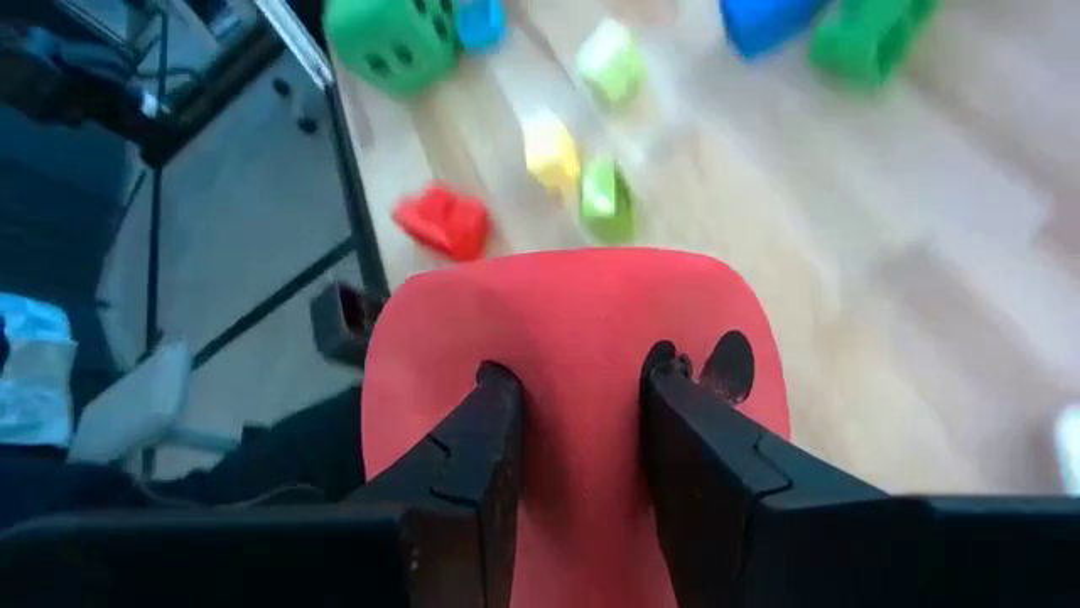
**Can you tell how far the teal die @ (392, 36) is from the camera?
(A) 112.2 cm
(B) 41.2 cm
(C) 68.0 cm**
(B) 41.2 cm

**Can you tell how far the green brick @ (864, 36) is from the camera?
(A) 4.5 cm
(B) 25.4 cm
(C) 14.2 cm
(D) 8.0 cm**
(B) 25.4 cm

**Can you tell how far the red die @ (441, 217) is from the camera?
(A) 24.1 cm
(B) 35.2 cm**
(B) 35.2 cm

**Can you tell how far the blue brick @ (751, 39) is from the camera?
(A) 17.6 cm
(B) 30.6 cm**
(B) 30.6 cm

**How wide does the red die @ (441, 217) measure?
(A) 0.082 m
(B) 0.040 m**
(B) 0.040 m

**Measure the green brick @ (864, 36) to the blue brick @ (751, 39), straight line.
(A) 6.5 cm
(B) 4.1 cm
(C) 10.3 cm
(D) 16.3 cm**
(A) 6.5 cm

